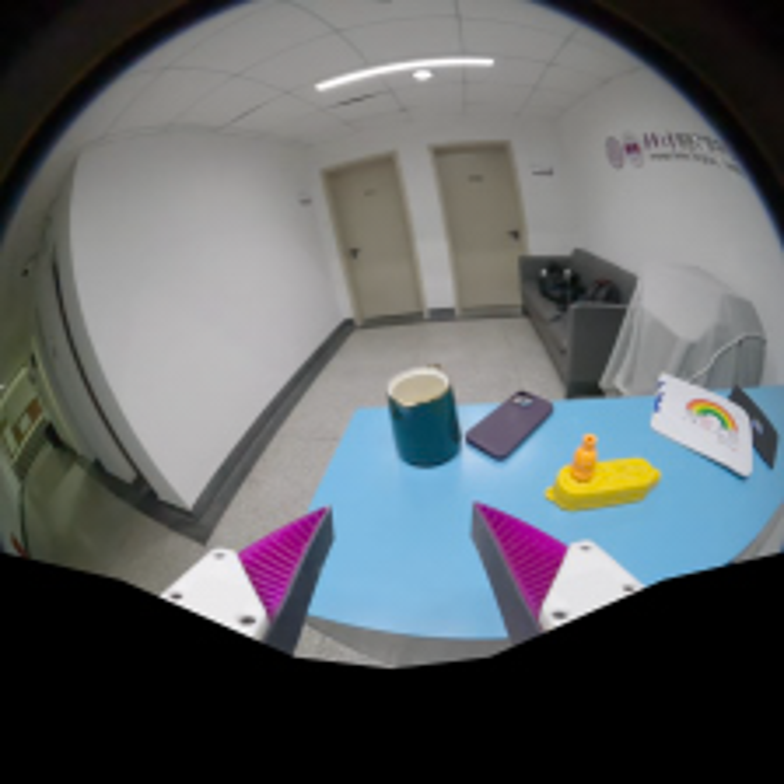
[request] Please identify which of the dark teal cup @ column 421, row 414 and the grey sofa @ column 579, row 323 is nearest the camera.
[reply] The dark teal cup.
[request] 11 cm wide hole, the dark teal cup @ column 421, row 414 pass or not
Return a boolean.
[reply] True
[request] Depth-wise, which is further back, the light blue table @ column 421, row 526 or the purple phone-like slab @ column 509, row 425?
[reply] The purple phone-like slab.
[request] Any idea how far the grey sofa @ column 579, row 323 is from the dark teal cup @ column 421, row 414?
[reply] 156 cm.
